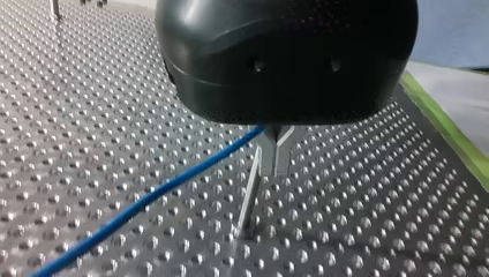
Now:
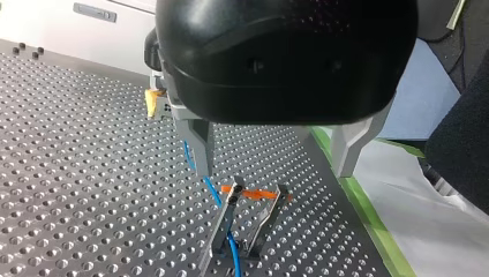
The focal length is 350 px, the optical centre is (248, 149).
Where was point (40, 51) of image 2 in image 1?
[104, 0]
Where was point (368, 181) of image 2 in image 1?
[447, 101]
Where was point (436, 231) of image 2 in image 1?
out of view
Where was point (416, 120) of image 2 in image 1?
out of view
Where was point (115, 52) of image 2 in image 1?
out of view
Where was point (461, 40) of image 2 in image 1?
out of view
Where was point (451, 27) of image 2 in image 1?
out of view
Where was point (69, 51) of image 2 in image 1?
out of view
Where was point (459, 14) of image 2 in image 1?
out of view
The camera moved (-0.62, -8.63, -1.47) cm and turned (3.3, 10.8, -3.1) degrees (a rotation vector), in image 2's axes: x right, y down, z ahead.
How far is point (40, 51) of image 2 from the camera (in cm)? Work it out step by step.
Same point in image 1: (104, 0)
Lens distortion: small
Without the rotation = (104, 0) rotated by (-3.3, -10.8, 3.1) degrees = (33, 0)
Parallax in y = 0 − 51 = -51 px
Pixels from centre = 0 − 149 = -149 px
Depth = (focal length × move down − pixels from centre × move ahead) / parallax = (350 × (-8.63) − (-149) × (-1.47)) / (-51) = (-3020.5 − 219.03) / (-51) = -3239.53 / (-51) = 63.5 cm
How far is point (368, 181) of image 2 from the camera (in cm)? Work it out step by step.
Same point in image 1: (447, 101)
Lens distortion: small
Without the rotation = (447, 101) rotated by (-3.3, -10.8, 3.1) degrees = (368, 133)
Parallax in y = 133 − 181 = -48 px
Pixels from centre = 133 − 149 = -16 px
Depth = (focal length × move down − pixels from centre × move ahead) / parallax = (350 × (-8.63) − (-16) × (-1.47)) / (-48) = (-3020.5 − 23.52) / (-48) = -3044.02 / (-48) = 63.4 cm
